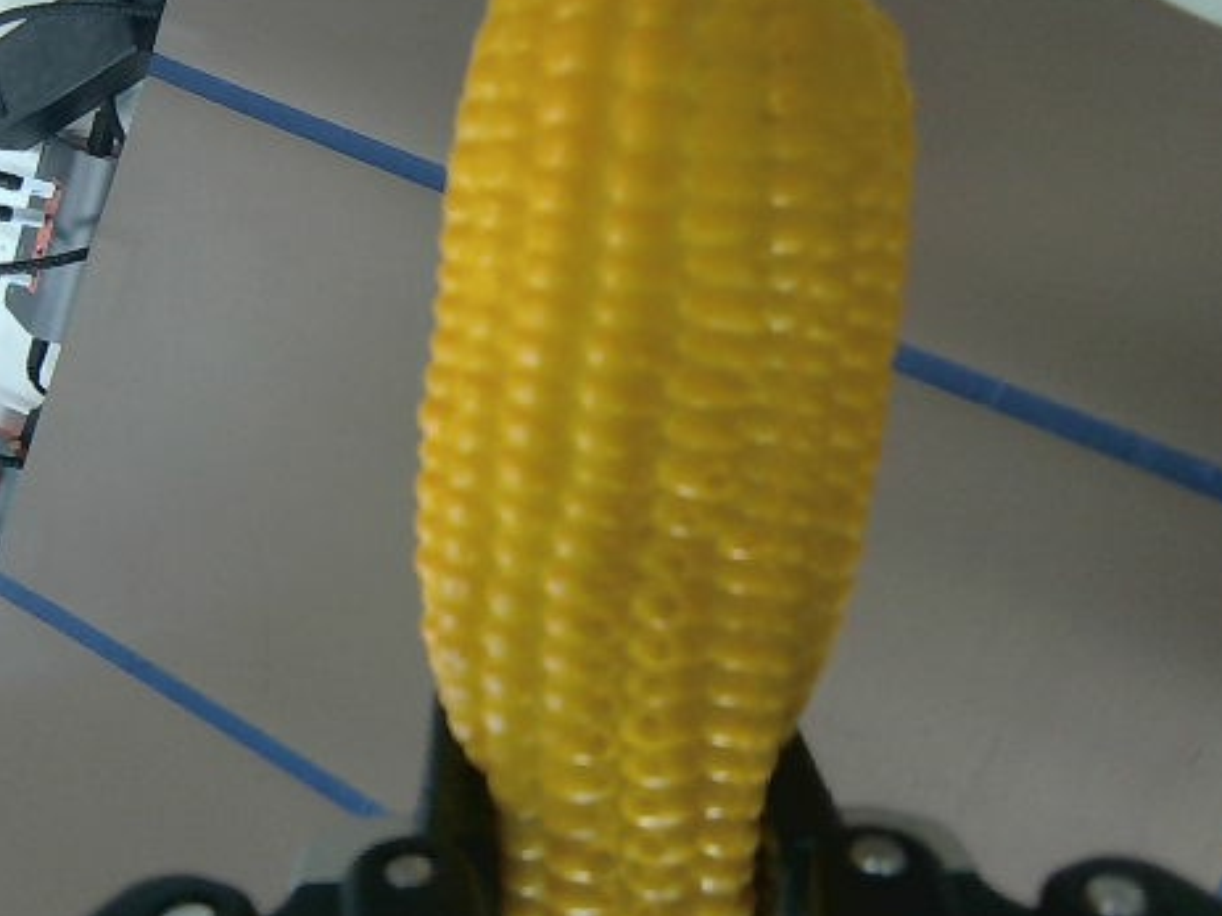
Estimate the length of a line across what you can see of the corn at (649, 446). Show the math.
Physical size ≈ 5.2 cm
Endpoints: (419, 421), (878, 472)
Apparent size = √((878 − 419)² + (472 − 421)²) = 462 px
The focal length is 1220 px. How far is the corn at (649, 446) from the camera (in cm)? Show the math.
Depth = focal length × physical size / apparent size = 1220 × 5.2 / 462 = 13.7 cm
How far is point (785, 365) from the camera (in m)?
0.129
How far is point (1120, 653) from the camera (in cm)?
37.6
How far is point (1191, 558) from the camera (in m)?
0.369
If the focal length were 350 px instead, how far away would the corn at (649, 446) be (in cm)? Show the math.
Depth = focal length × physical size / apparent size = 350 × 5.2 / 462 = 3.9 cm
